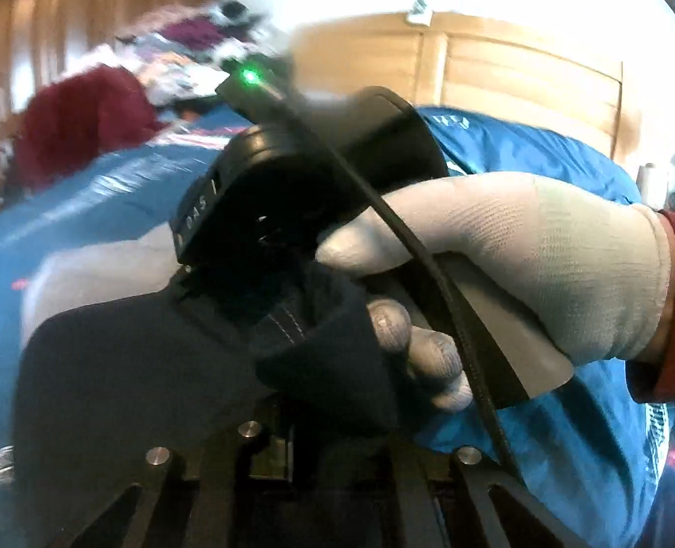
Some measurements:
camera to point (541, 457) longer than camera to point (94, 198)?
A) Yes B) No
B)
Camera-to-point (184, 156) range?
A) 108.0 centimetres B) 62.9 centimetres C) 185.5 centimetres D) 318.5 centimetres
B)
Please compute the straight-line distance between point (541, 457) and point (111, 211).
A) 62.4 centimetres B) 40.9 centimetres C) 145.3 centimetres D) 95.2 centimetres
A)
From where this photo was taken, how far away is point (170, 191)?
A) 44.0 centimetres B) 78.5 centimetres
A)
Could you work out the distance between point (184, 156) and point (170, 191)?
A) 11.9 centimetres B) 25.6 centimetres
B)
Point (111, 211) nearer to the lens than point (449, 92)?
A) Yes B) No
A)
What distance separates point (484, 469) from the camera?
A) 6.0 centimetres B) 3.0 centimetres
A)
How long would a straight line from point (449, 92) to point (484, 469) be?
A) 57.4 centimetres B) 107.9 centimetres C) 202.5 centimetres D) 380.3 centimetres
B)
